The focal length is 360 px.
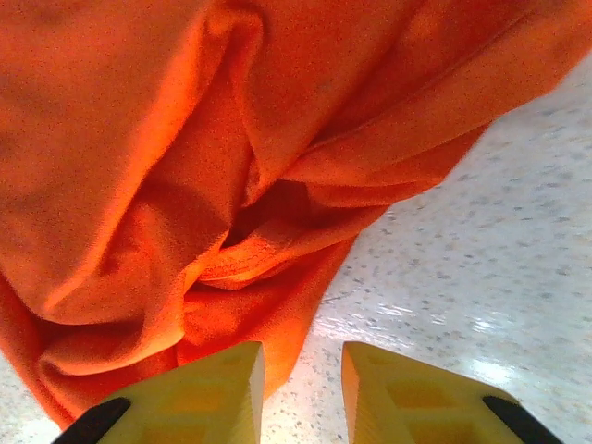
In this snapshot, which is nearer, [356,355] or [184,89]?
[356,355]

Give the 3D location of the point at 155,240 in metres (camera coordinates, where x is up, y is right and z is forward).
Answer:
(-0.006, -0.063, 0.161)

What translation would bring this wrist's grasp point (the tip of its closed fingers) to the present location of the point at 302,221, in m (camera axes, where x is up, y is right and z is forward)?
(0.036, 0.001, 0.072)

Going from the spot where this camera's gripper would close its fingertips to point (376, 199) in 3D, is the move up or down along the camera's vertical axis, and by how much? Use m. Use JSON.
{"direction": "up", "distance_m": 0.046}

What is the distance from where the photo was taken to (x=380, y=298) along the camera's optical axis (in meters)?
0.189

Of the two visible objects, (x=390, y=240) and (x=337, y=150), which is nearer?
(x=337, y=150)

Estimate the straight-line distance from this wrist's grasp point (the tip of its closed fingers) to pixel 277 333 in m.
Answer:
0.090

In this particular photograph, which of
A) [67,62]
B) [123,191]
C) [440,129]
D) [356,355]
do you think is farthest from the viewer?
[67,62]

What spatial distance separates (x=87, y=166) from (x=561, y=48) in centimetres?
20.9

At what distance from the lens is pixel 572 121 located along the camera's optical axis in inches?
5.87

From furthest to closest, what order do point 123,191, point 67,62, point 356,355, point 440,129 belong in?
1. point 67,62
2. point 123,191
3. point 440,129
4. point 356,355

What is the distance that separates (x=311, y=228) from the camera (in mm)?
161

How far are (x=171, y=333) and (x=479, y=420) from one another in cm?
14.3

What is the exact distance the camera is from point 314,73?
146 millimetres

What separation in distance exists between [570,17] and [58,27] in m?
0.228

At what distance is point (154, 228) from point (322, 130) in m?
0.085

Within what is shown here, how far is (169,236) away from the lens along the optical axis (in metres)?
0.158

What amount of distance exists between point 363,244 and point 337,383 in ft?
0.280

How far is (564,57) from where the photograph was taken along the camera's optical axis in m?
0.128

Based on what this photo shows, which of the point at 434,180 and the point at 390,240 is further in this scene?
the point at 390,240

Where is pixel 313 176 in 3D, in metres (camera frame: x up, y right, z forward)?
(0.021, 0.007, 0.151)

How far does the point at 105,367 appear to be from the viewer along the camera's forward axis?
0.578 feet

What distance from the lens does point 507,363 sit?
179 millimetres

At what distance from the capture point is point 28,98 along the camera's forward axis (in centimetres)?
20.1

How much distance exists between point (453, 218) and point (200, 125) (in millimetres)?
125

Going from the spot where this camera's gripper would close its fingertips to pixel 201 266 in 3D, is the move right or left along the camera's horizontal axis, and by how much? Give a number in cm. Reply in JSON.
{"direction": "left", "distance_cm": 4.4}

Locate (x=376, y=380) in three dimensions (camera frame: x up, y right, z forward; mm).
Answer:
(-30, 15, 69)
